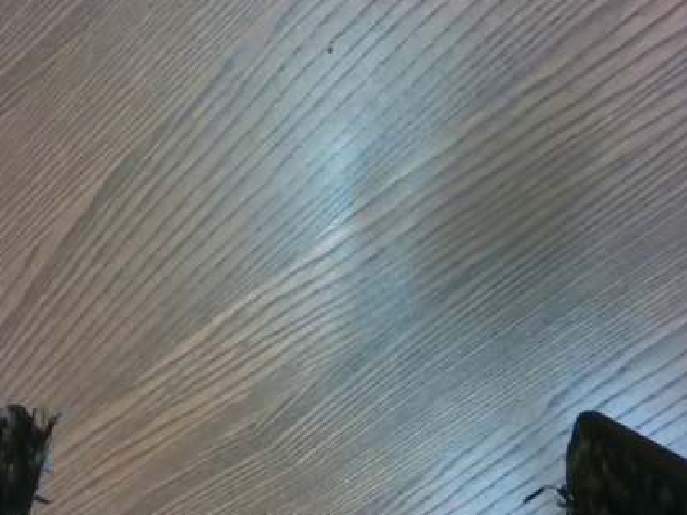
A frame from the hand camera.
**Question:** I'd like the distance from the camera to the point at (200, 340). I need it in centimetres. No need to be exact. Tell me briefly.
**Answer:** The range from the camera to the point at (200, 340) is 36 centimetres.

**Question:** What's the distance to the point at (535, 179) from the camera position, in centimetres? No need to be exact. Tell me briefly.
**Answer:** The range from the camera to the point at (535, 179) is 31 centimetres.

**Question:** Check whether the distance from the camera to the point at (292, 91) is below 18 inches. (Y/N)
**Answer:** Y

